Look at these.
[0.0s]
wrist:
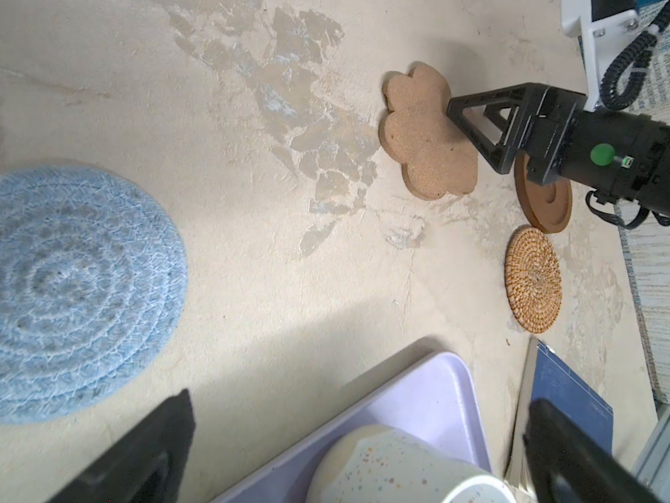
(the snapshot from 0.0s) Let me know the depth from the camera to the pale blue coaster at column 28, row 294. The depth is 166 millimetres.
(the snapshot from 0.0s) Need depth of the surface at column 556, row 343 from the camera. About 403 millimetres.
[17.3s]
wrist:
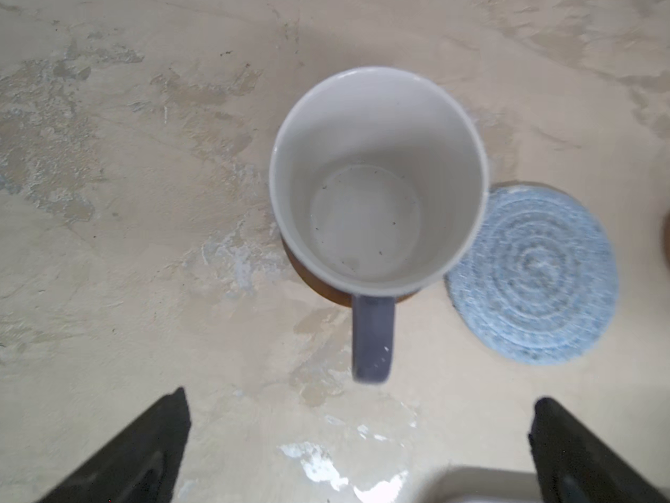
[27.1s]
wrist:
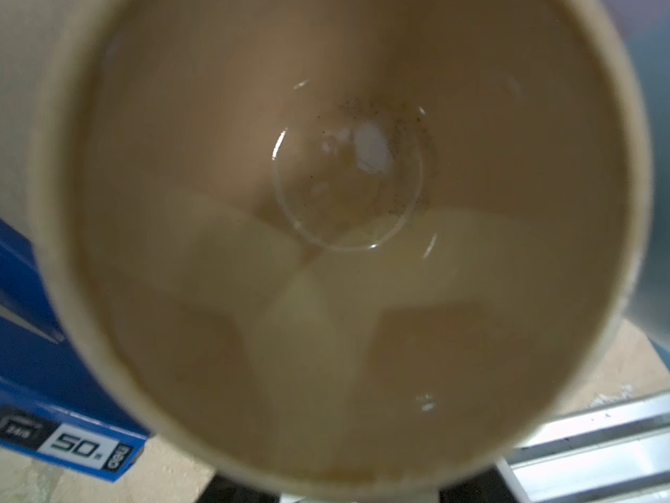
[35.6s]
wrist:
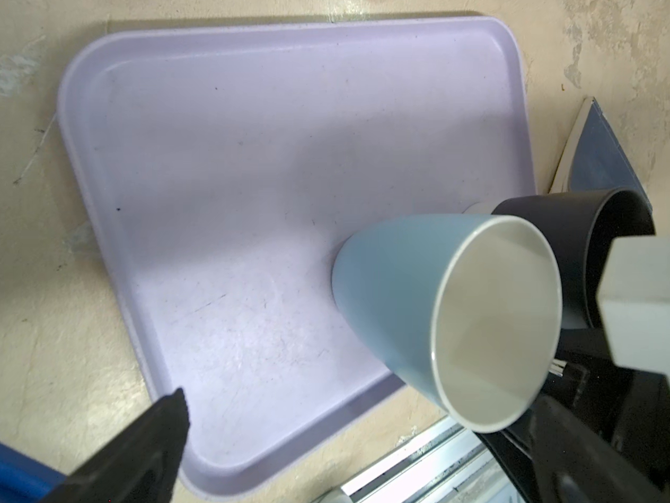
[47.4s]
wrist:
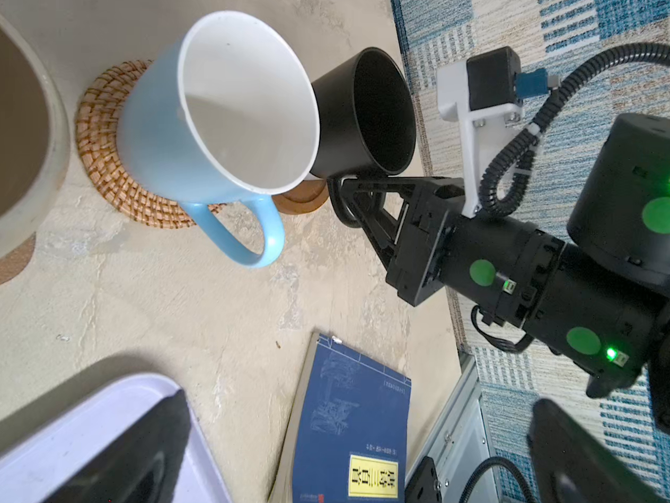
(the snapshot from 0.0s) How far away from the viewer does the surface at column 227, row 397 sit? Approximately 214 millimetres.
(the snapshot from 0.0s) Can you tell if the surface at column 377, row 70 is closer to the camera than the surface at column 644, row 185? Nope.
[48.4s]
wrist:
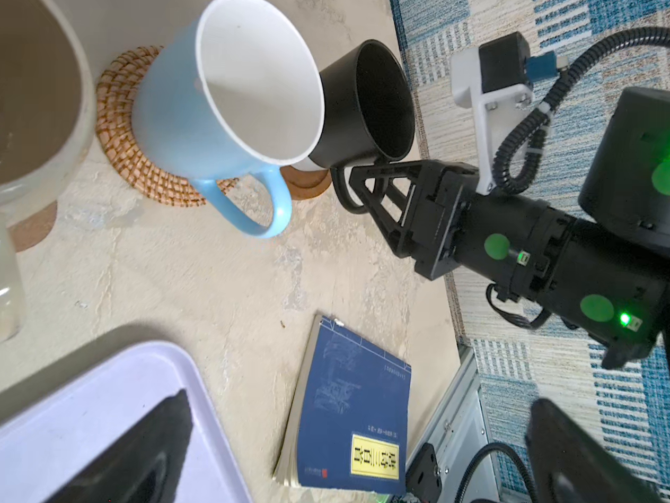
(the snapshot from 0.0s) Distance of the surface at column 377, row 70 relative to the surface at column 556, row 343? About 345 millimetres.
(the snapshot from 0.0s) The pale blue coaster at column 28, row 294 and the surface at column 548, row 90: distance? 322 millimetres or so.
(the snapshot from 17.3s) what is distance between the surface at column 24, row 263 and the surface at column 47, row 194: 42 millimetres
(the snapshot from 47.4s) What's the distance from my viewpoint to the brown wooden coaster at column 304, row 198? Roughly 336 millimetres from the viewpoint.
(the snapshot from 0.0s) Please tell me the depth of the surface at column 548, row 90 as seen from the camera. The camera is 239 millimetres from the surface at column 548, row 90.
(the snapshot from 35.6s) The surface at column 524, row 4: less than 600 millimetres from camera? Yep.
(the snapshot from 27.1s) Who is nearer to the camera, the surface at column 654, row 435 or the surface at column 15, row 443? Looks like the surface at column 15, row 443.
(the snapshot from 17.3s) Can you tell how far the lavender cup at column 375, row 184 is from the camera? Estimated at 227 millimetres.
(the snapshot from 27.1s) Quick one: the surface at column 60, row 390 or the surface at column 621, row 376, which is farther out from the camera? Probably the surface at column 621, row 376.
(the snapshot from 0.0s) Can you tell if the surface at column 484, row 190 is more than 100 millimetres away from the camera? Yep.
